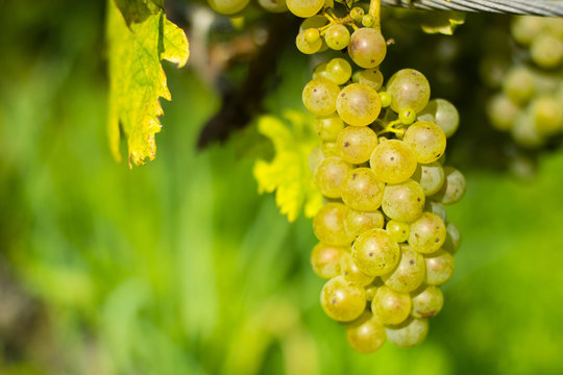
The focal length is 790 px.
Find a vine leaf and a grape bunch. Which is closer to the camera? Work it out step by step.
Vine leaf: pixel (289, 165), depth ≈ 32.6 cm
Grape bunch: pixel (382, 196), depth ≈ 25.1 cm
Comparison: 25.1 < 32.6
Answer: grape bunch
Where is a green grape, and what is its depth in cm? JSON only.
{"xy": [375, 252], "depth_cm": 24.2}
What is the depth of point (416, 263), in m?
0.254
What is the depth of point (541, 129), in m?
0.351
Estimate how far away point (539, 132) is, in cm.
35.2
